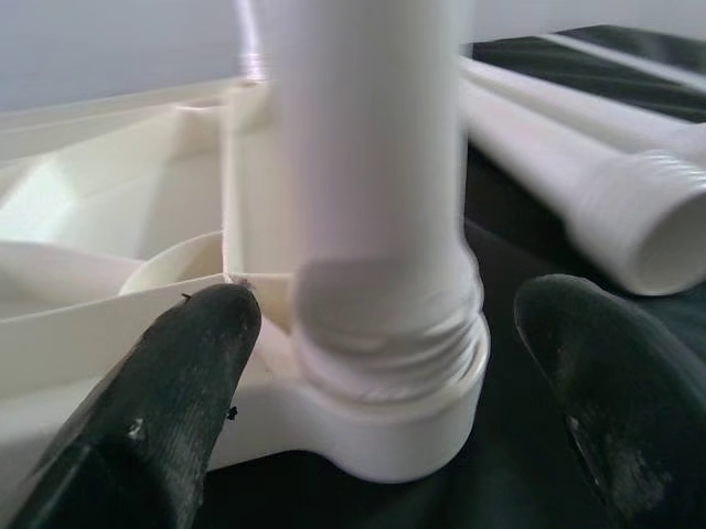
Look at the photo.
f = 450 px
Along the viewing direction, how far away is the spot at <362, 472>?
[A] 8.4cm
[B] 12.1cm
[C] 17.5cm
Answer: [B] 12.1cm
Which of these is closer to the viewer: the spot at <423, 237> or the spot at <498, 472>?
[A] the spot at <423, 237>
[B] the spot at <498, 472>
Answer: [A] the spot at <423, 237>
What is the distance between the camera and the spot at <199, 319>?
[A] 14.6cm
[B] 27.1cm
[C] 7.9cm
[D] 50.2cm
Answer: [C] 7.9cm
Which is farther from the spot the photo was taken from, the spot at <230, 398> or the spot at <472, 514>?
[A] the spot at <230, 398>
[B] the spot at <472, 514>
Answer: [B] the spot at <472, 514>
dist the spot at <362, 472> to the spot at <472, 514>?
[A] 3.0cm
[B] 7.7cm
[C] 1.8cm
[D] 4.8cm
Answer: [A] 3.0cm
